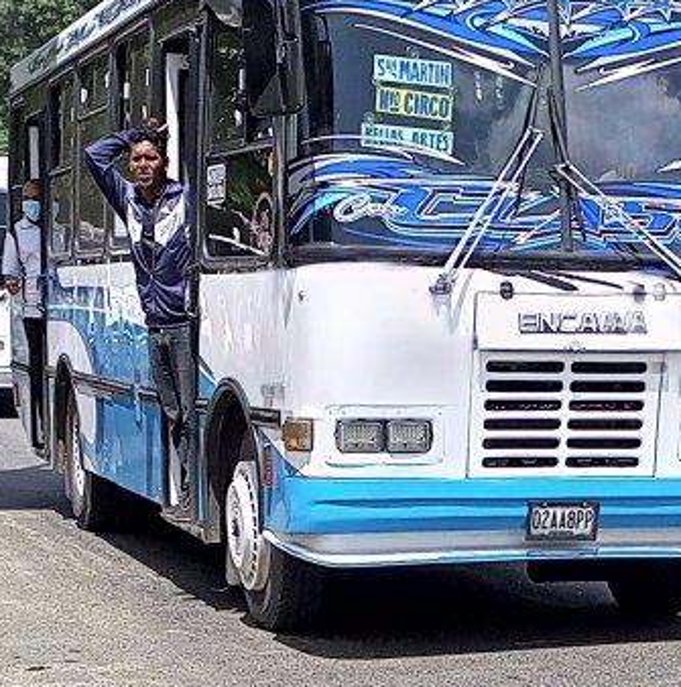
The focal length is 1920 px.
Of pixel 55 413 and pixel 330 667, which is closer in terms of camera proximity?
pixel 330 667

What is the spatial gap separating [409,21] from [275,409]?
1778 millimetres

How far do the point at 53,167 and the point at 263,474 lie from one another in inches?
241

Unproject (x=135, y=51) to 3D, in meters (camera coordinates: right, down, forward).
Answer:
(-1.18, -1.68, 11.04)

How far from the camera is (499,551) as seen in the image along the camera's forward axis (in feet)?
27.1

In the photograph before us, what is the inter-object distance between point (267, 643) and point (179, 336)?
1858mm

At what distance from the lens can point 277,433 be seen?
8359 millimetres

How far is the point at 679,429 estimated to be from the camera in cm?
842

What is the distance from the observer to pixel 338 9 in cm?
818

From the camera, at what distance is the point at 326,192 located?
806cm

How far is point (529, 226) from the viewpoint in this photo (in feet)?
27.0

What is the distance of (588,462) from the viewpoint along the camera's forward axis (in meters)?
8.32

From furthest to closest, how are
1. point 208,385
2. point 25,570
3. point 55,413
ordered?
1. point 55,413
2. point 25,570
3. point 208,385

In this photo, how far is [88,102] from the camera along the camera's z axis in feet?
41.4

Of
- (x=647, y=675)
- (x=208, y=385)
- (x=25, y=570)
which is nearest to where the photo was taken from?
(x=647, y=675)

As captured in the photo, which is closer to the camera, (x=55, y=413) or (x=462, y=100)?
(x=462, y=100)

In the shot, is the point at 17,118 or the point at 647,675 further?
the point at 17,118

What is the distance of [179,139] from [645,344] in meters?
2.93

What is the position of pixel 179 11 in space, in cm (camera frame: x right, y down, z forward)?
(-84, -174, 999)

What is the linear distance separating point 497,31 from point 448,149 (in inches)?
23.3

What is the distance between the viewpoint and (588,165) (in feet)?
27.4

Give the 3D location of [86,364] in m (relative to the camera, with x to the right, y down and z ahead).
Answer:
(-1.65, 0.14, 12.56)

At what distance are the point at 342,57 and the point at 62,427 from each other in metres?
6.26
